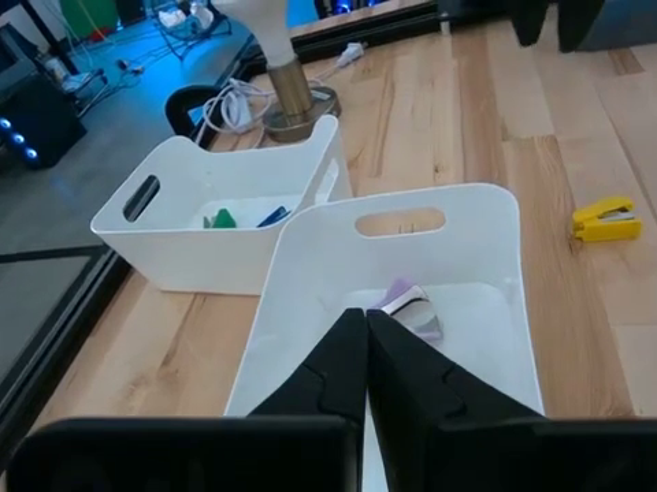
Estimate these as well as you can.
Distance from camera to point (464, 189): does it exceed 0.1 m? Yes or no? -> yes
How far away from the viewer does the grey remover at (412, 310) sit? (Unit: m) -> 0.294 m
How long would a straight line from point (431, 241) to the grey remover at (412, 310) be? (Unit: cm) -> 5.0 cm
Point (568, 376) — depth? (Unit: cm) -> 24.1 cm
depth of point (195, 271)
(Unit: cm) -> 35.1 cm
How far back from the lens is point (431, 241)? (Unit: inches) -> 10.9 in
